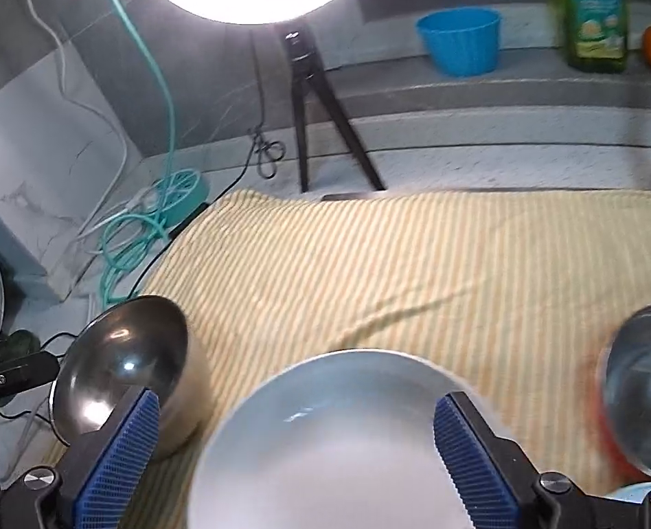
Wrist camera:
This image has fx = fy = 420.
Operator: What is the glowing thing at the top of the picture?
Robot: A lamp
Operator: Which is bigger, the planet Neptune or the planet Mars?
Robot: Neptune
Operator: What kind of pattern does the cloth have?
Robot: Thin yellowish and pale stripes
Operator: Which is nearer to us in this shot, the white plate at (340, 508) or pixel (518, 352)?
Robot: white plate at (340, 508)
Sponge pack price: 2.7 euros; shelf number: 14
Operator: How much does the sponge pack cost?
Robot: 2.7 euros
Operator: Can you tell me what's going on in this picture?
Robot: Two gripper fingers with ridged blue pads reach over a striped cloth holding a large white dish and metal bowls, with a lit lamp, coiled cables and a few containers behind.
